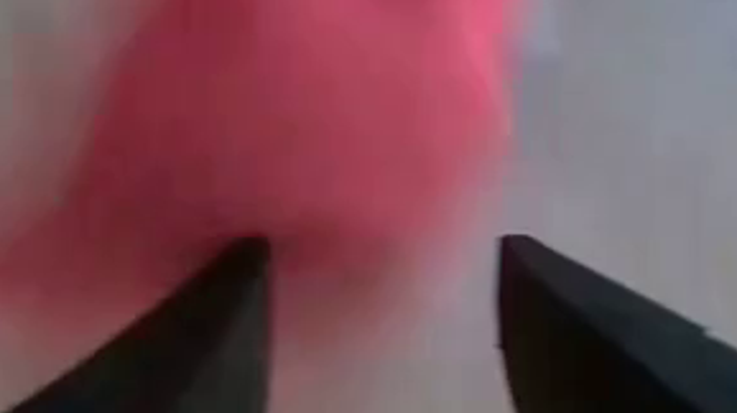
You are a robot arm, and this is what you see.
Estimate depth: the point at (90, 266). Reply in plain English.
21.2 centimeters, roughly.

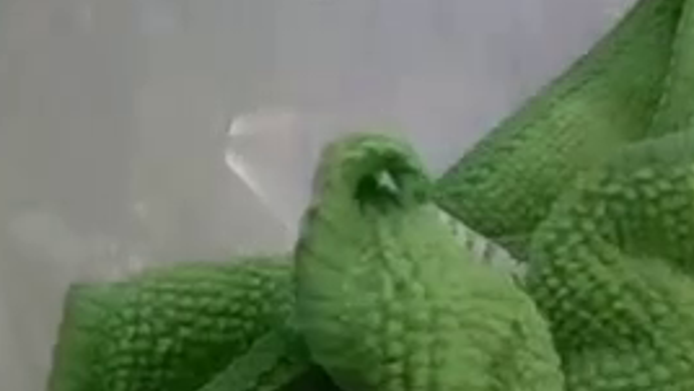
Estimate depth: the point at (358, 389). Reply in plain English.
8.1 centimeters, roughly.

